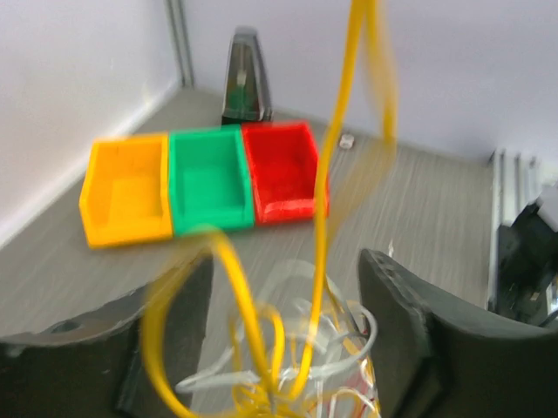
sensor-to-pixel 118,202 distance:
0.65 m
closest between pixel 218,48 and pixel 428,192:
pixel 428,192
distance from pixel 118,202 to pixel 218,48:
0.43 m
pixel 466,214/pixel 35,279 closer to camera:
pixel 35,279
real distance pixel 65,109 to pixel 428,192:
0.65 m
